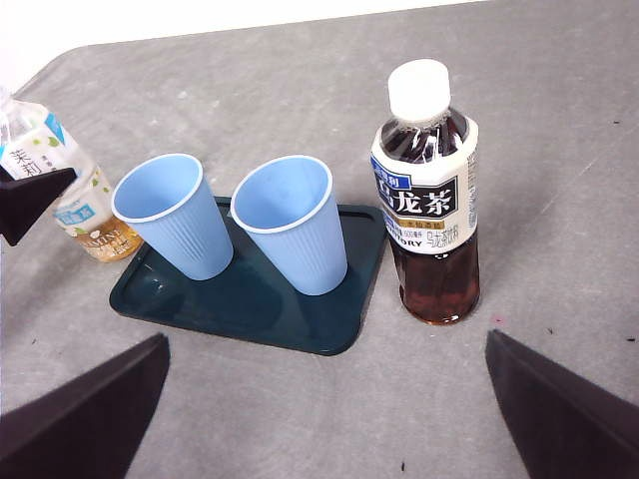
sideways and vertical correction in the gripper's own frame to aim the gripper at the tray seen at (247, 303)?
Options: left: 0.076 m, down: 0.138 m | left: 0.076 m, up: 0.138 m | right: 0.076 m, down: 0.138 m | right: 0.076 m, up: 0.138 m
left: 0.076 m, down: 0.138 m

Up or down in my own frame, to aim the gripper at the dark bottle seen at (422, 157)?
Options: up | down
up

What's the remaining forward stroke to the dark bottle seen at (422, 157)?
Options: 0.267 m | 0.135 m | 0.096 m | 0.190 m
0.135 m

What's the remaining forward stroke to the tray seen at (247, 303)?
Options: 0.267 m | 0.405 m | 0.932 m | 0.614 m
0.267 m

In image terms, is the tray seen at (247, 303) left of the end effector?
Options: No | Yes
Yes

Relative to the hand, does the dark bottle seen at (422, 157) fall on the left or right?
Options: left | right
right

